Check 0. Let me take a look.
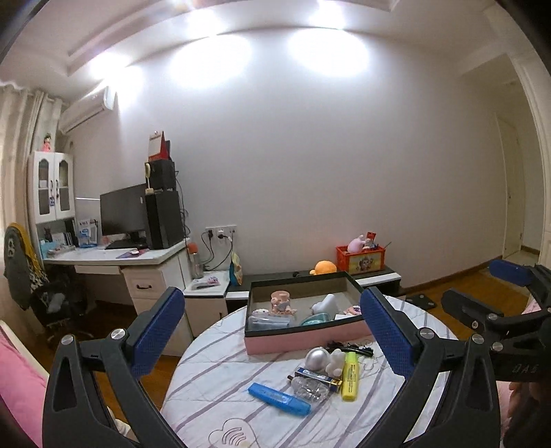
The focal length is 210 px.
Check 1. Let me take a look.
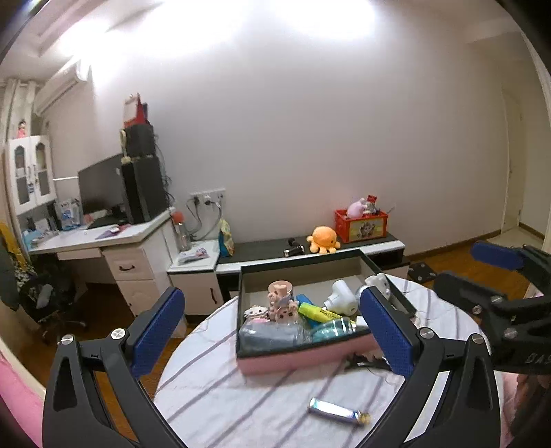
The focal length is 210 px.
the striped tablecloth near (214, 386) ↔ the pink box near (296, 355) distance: 13.2 cm
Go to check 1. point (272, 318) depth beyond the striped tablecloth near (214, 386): 9.6 cm
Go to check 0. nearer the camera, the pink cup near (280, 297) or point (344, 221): The pink cup near (280, 297)
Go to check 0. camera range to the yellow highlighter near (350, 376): 26.2 cm
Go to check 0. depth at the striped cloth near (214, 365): 32.6 cm
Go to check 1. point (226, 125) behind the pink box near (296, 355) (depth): 99.4 cm
